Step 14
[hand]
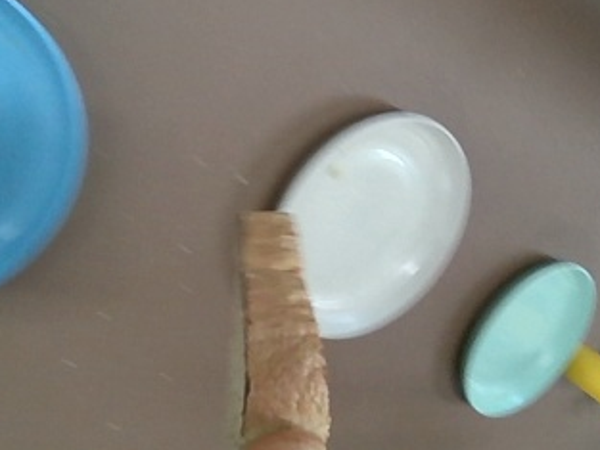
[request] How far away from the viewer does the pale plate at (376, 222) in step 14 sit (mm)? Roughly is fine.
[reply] 616 millimeters.
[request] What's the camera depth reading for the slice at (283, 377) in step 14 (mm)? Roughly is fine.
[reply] 152 millimeters.
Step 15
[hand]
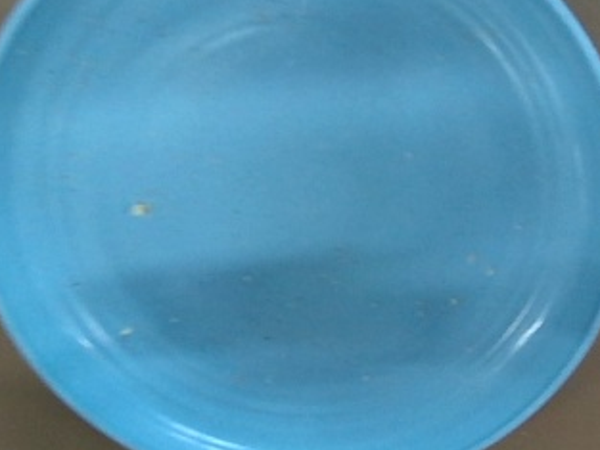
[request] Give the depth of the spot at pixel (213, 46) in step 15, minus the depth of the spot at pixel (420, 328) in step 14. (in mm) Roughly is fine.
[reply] -511 millimeters.
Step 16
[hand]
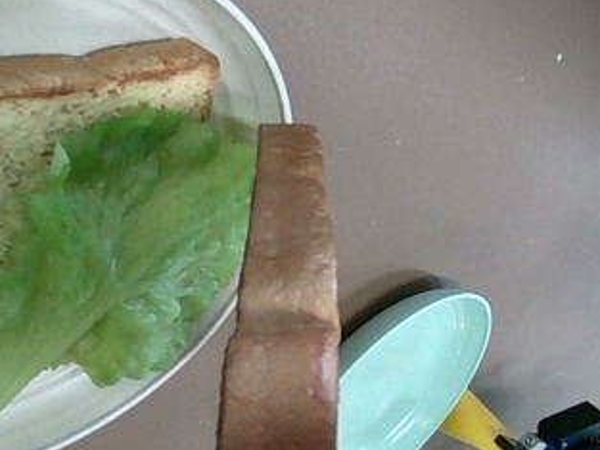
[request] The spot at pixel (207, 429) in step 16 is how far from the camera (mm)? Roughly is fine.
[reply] 413 millimeters.
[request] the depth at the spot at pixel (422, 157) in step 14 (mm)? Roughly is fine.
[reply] 603 millimeters.
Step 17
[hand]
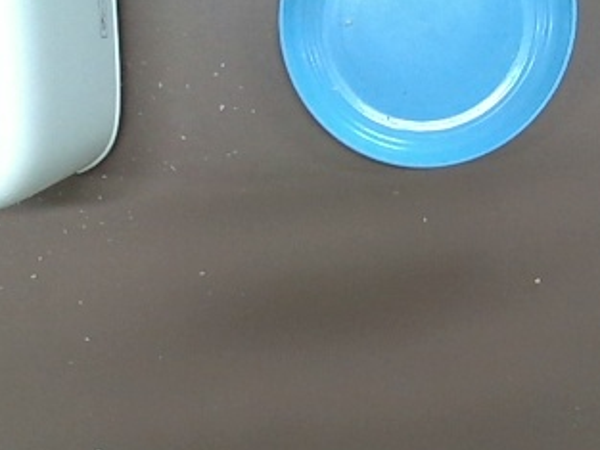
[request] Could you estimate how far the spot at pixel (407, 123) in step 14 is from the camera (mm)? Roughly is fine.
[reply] 565 millimeters.
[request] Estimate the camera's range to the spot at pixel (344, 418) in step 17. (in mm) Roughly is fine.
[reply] 600 millimeters.
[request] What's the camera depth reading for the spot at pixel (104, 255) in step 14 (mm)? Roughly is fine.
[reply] 495 millimeters.
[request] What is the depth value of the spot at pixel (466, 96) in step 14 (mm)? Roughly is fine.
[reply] 615 millimeters.
